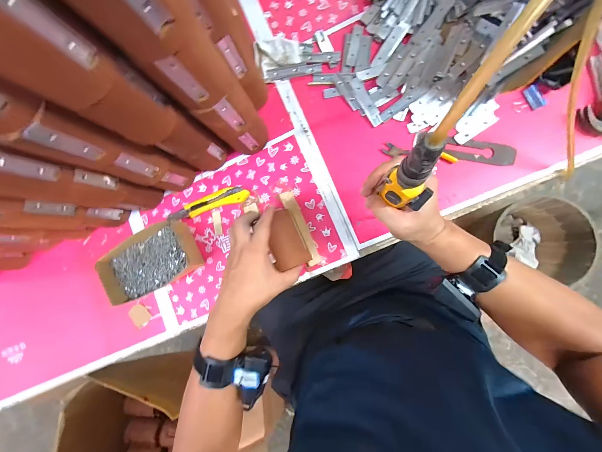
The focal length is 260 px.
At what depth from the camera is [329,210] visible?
1.647 ft

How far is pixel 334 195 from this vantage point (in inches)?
19.79

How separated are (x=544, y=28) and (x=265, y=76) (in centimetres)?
45.9

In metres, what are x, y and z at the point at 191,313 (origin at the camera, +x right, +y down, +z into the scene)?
(-0.220, 0.176, 0.523)

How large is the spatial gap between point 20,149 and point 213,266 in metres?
0.323

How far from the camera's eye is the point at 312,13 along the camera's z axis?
1.705ft

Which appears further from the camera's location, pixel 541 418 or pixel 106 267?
pixel 106 267

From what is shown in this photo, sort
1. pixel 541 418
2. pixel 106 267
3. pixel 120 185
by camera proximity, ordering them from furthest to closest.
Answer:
pixel 106 267
pixel 120 185
pixel 541 418

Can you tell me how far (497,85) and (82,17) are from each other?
571 mm

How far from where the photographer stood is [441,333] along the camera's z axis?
36.8 centimetres

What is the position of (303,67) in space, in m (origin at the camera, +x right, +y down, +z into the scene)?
(0.005, -0.311, 0.511)

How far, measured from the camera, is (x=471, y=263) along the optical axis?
0.323 m

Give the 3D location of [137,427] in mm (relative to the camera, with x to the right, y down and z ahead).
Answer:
(-507, 624, 806)

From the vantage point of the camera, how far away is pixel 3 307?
0.716 m

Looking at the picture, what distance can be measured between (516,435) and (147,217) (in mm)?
629

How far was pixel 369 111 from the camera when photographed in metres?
0.490

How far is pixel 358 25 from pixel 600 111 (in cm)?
43.8

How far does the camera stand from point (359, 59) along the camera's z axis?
19.51 inches

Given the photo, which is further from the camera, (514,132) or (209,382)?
(514,132)

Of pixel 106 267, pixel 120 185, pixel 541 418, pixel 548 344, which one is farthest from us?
pixel 106 267

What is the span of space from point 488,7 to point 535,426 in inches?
22.68

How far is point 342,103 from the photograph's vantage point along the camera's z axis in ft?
1.648
